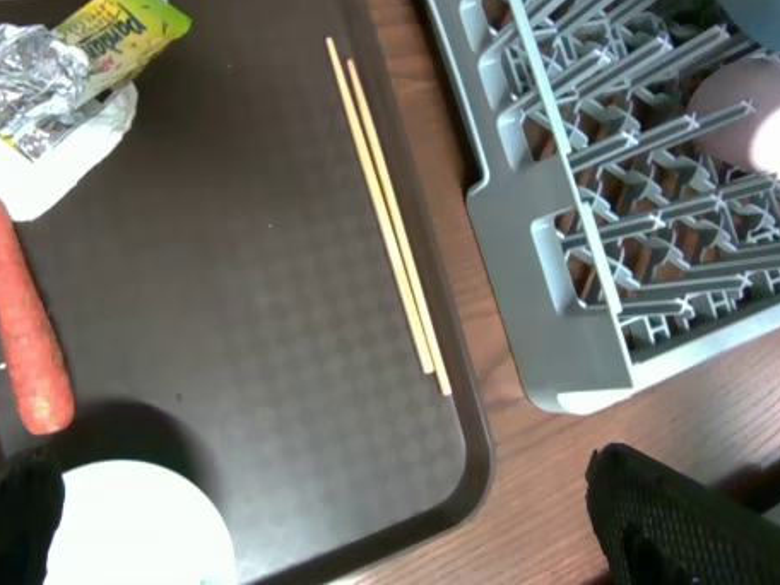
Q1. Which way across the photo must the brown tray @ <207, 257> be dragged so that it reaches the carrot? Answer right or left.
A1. left

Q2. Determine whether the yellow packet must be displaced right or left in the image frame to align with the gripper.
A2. right

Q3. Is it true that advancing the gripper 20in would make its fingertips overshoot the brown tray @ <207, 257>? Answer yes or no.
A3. yes

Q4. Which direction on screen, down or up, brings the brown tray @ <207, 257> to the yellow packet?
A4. up

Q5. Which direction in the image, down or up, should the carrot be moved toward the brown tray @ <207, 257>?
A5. up

